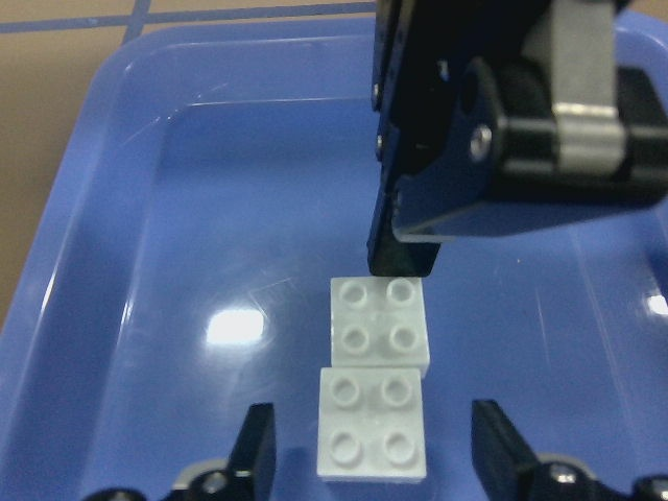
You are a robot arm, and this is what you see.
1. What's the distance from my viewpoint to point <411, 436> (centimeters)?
14 cm.
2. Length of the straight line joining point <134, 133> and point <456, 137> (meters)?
0.18 m.
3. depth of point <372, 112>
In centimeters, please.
24 cm.
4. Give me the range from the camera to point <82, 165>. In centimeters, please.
19 cm.
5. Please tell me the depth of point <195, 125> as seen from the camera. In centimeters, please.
24 cm.
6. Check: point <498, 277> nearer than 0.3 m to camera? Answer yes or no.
Yes.
